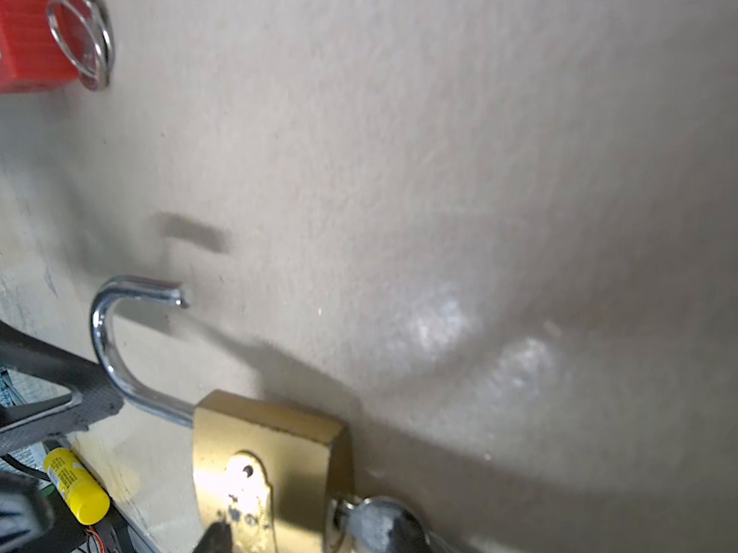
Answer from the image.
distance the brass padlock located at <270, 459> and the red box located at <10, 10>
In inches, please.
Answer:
5.5 in
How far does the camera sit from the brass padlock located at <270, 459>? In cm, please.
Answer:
9.4 cm
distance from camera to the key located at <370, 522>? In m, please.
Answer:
0.095 m
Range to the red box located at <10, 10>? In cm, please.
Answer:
11.4 cm
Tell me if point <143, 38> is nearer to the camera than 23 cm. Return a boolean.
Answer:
true
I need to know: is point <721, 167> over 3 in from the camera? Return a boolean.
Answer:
false
